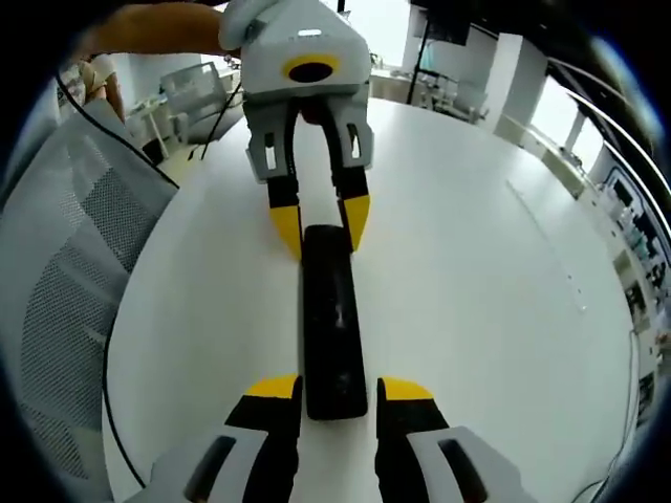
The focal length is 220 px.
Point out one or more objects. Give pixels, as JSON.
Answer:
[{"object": "mesh chair", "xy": [62, 272]}]

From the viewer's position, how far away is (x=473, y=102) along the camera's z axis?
184.1 centimetres

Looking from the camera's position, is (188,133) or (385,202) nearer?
(385,202)

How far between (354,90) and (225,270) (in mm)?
175

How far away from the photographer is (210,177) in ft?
0.828

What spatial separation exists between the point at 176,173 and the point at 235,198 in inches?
78.32

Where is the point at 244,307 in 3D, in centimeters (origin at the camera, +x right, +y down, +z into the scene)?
(-7.2, 3.0, 15.8)

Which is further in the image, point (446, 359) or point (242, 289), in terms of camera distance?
point (242, 289)

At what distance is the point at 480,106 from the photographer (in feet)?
6.017

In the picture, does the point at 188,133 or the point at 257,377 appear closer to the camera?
the point at 257,377

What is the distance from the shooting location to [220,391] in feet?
0.398

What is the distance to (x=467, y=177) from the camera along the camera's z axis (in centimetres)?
30.2

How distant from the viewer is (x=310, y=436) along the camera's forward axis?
4.41 inches

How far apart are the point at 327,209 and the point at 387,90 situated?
79.70 inches

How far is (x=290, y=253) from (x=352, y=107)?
130 millimetres

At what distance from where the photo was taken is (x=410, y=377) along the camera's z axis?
0.138 metres

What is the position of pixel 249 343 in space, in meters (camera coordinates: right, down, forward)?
(-0.064, 0.054, 0.144)

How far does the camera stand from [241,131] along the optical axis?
1.140ft
